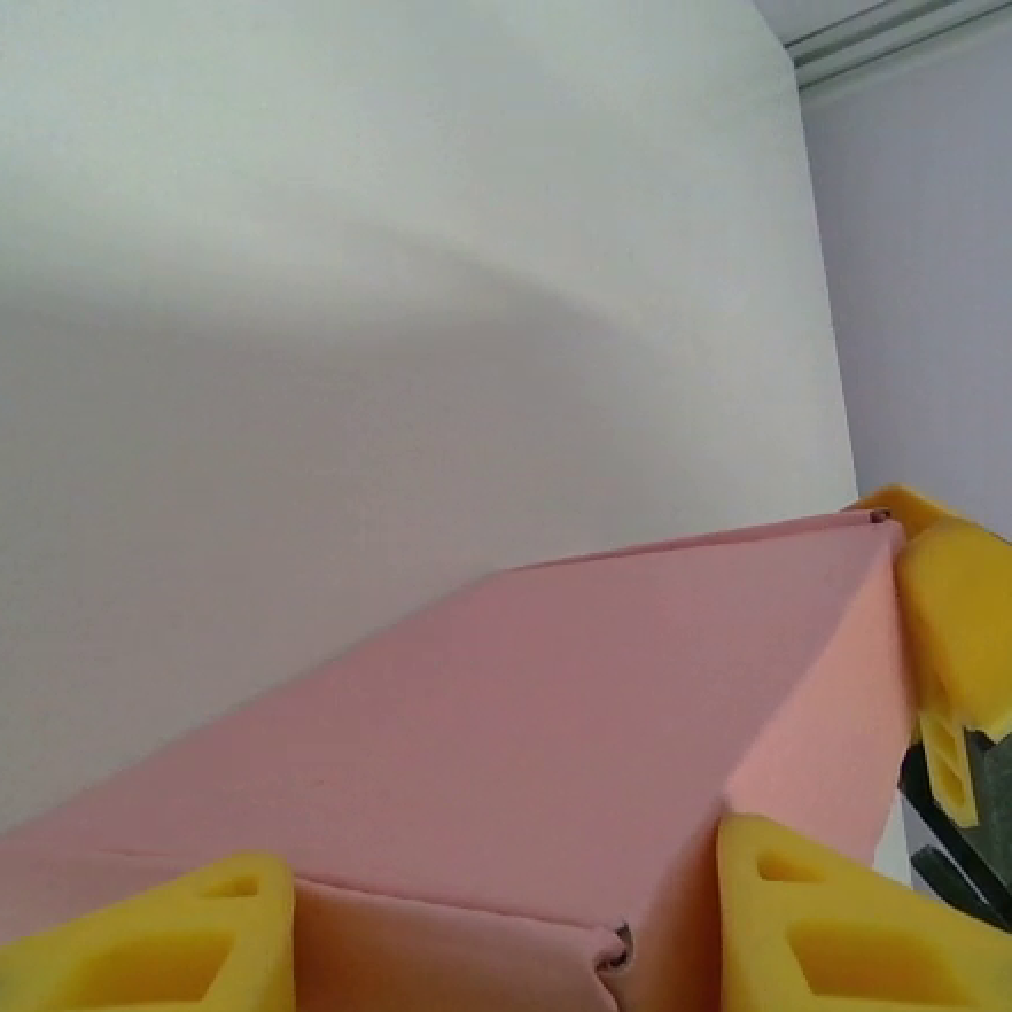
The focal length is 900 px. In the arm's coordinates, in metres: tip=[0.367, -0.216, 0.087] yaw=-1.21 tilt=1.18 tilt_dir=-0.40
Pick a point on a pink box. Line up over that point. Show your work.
Pink box: pixel (494, 790)
Where the gripper would land: (517, 884)
Error right in the image ≈ 0.005 m, ignoring height (the point only appears left of the landing spot because of the viewpoint)
Error up in the image ≈ 0.010 m
Image right, in the arm's axes = (cos(yaw), sin(yaw)) = (cos(-1.21), sin(-1.21)) = (0.353, -0.936)
Image up, in the arm's axes = (-sin(yaw), cos(yaw)) = (0.936, 0.353)
Move = error right * image right + error up * image up = 0.005 * (0.353, -0.936) + 0.010 * (0.936, 0.353) = (0.011, -0.001) m
New position = tip + move = (0.367, -0.216) + (0.011, -0.001) = (0.378, -0.217) m
Distance to move = sqrt(0.011^2 + (-0.001)^2) = 0.011 m
Lined up already (within 0.02 m)? 0.011 < 0.02, so yes
